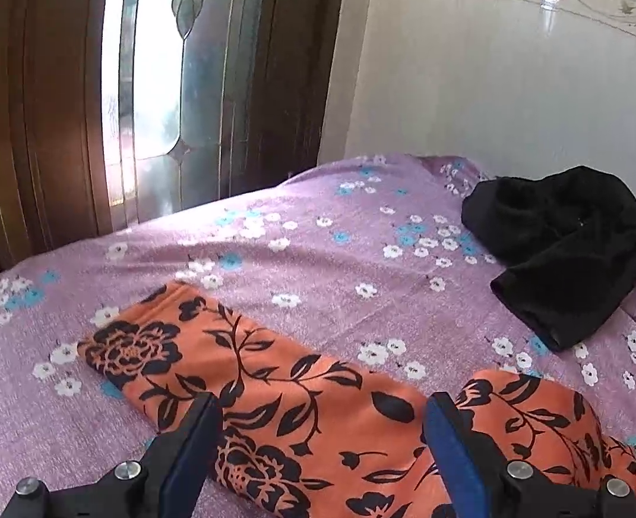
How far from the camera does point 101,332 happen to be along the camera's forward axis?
0.776 ft

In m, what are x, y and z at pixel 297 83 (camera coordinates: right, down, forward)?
(-0.054, -0.463, 0.881)

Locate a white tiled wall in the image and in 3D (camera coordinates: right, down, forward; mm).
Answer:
(530, 73), at (454, -420, 622)

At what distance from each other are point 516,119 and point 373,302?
63.0 centimetres

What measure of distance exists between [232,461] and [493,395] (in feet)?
0.54

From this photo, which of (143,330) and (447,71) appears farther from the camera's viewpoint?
(447,71)

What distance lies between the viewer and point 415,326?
1.050ft

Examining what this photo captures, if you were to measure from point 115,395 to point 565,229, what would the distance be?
20.53 inches

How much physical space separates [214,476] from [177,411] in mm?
48

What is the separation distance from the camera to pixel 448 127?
2.700 feet

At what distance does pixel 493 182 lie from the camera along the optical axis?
1.368 ft

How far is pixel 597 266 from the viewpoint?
0.35 metres

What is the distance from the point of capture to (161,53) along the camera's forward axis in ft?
2.02

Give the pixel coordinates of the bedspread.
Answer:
[322, 251]

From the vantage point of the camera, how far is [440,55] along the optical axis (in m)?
0.77

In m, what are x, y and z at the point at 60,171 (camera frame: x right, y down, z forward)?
(-0.496, -0.186, 0.567)

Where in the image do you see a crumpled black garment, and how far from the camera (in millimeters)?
[566,257], 350 millimeters

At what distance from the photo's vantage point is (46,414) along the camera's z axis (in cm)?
17.5

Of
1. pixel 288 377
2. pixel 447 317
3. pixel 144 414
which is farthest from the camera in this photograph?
pixel 447 317
